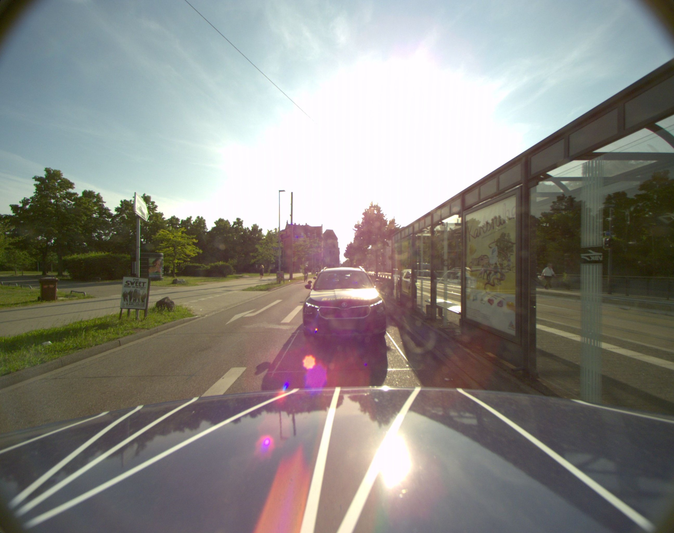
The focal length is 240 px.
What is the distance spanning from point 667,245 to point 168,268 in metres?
54.7

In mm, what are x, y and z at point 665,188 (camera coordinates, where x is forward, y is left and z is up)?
(2834, -3920, 966)

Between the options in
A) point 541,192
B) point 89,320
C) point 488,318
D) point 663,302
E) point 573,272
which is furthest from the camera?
point 573,272

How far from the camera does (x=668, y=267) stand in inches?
731

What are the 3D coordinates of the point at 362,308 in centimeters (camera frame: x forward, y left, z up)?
(460, -46, -75)

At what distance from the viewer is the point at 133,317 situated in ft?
21.2

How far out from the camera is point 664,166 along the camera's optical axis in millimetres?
2561

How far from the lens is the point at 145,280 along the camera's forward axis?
21.1 m

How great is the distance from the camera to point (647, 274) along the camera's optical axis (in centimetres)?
1959

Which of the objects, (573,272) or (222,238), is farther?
(222,238)

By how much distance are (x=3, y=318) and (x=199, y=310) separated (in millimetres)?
5016

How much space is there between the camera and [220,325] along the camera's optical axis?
7.17 m

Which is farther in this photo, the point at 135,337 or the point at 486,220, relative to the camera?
the point at 135,337

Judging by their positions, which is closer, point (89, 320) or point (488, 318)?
point (488, 318)

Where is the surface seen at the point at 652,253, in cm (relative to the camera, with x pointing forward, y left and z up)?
(1862, -2470, 122)

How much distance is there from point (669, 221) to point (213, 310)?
3006 centimetres

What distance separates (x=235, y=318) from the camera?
8100 mm

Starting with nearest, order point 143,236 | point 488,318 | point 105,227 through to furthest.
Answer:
point 488,318, point 105,227, point 143,236

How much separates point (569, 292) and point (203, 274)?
131ft

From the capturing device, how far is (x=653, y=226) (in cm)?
1788

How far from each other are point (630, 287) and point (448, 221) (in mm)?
13818

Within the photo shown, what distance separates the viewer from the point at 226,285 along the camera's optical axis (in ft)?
62.8

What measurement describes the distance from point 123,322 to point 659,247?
33.8 meters
